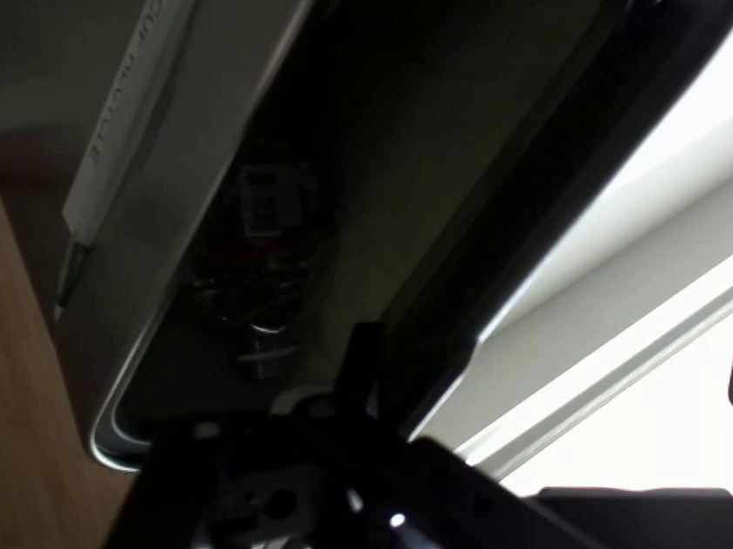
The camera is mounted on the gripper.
Query: In this image, is the spot at pixel column 588, row 256 over 14 inches away from the camera?
(A) Yes
(B) No
Result: (A)
Query: What's the depth of the spot at pixel column 631, row 465 in this frame?
(A) 17.5 inches
(B) 36.5 inches
(C) 8.4 inches
Result: (B)
Query: farther from camera: the spot at pixel column 48, row 98 or the spot at pixel column 532, row 479?
(A) the spot at pixel column 48, row 98
(B) the spot at pixel column 532, row 479
Result: (B)
Query: From where this photo was taken, how far away is the spot at pixel column 718, row 240?
(A) 24.1 inches
(B) 54.9 inches
(C) 16.0 inches
(D) 36.4 inches
Result: (D)
Query: quick q: the spot at pixel column 684, row 542 under 2 inches from the cam?
(A) Yes
(B) No
Result: (B)
Query: distance from camera to the spot at pixel column 28, row 127?
(A) 4.7 inches
(B) 10.3 inches
Result: (B)
Query: So how far is the spot at pixel column 718, row 240 from the spot at pixel column 532, row 479?
(A) 39.4 inches
(B) 18.1 inches
Result: (B)
